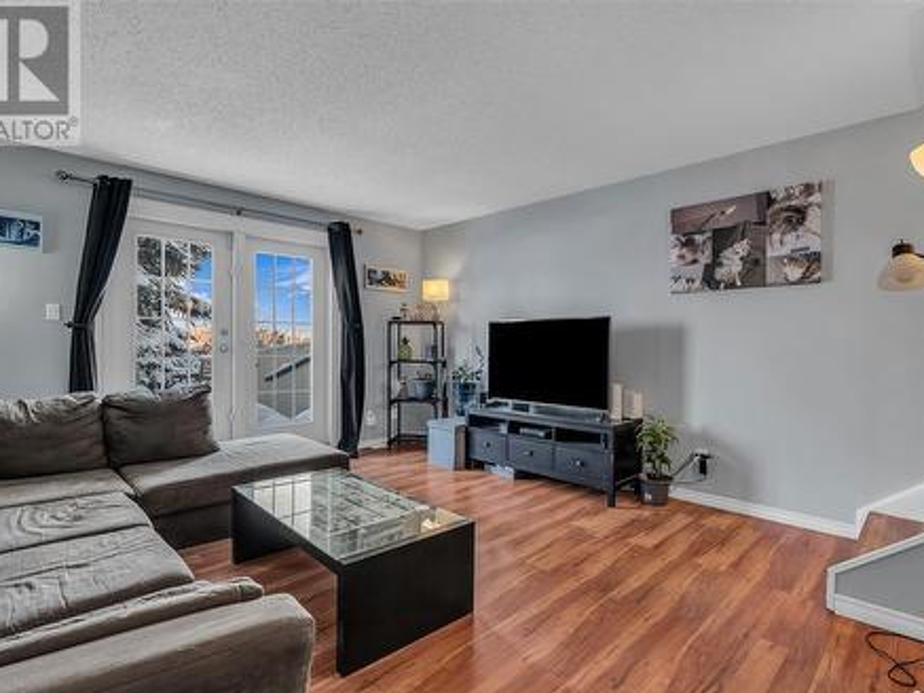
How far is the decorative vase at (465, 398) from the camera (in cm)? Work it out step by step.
Edge pixels: (463, 381), (463, 416)
Actual span ≈ 35.1 cm
Apparent span = 416 − 381 = 35 px
Focal length ≈ 480 px
Distance = focal length × actual span ÷ apparent span = 480 × 35.1 ÷ 35 = 481.4 cm
